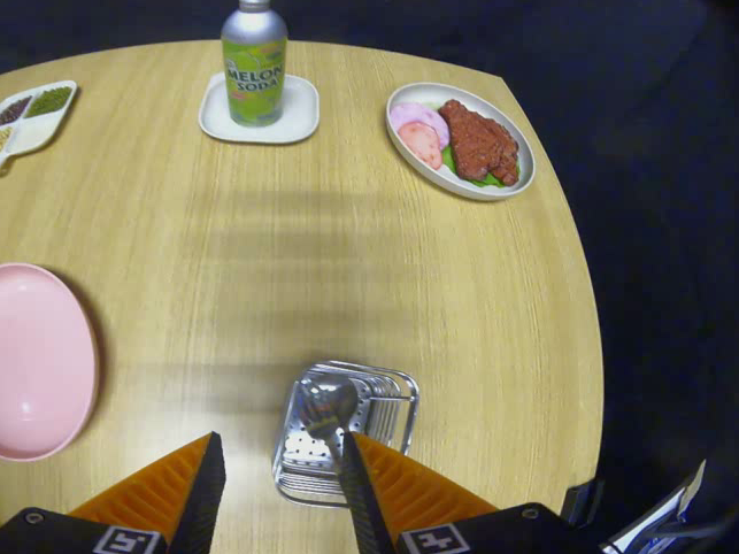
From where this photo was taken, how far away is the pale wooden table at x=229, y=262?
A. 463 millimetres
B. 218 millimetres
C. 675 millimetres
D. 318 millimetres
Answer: D. 318 millimetres
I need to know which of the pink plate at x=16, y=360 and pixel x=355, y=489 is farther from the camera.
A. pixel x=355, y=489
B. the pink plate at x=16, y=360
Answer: B. the pink plate at x=16, y=360
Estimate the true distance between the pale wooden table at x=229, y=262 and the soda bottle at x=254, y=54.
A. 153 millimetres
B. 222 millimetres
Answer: B. 222 millimetres
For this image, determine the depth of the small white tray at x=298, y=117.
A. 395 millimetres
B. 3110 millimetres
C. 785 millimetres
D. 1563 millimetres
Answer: A. 395 millimetres
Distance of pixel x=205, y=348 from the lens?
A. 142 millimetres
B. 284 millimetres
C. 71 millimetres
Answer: B. 284 millimetres
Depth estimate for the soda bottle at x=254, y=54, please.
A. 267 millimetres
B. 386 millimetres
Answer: A. 267 millimetres
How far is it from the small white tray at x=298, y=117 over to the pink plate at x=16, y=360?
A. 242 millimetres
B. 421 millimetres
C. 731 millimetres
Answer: B. 421 millimetres
